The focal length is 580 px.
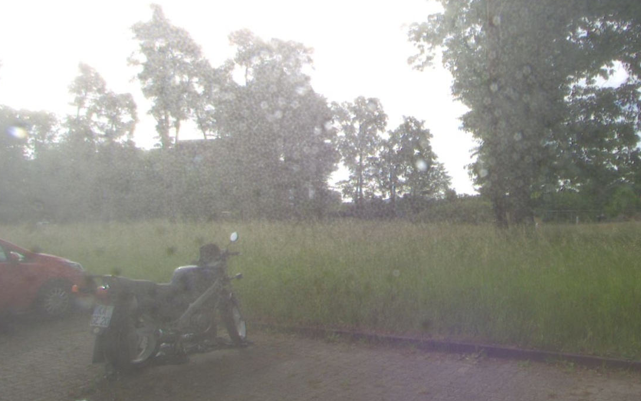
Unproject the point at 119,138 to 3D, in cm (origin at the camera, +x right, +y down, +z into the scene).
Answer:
(-2531, -753, 7672)

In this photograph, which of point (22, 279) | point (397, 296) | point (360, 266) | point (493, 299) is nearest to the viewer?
point (493, 299)

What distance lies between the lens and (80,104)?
81560 mm

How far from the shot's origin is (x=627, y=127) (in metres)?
27.0

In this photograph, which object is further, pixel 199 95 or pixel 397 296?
pixel 199 95

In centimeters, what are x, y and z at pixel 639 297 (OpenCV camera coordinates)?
(362, 106, 624)

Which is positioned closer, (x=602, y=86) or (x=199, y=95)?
(x=602, y=86)

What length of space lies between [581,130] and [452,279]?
19.6 metres

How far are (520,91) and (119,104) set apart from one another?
223 feet

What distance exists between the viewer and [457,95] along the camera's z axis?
93.9 feet

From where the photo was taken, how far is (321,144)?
57.1 m

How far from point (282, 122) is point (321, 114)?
26.0 feet

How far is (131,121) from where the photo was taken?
3086 inches

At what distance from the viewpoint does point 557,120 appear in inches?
978

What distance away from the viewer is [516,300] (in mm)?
6677

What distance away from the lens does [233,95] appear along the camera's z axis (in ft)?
197

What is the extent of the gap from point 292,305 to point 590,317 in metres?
3.93

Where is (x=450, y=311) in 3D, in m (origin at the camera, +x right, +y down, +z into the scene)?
(1.60, 1.31, 6.97)

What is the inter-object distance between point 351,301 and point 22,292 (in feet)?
15.9

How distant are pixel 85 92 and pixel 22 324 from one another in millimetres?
78162

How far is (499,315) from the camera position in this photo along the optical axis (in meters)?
6.29

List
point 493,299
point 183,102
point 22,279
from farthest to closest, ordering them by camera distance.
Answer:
point 183,102
point 22,279
point 493,299

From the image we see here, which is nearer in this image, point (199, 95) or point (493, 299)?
point (493, 299)
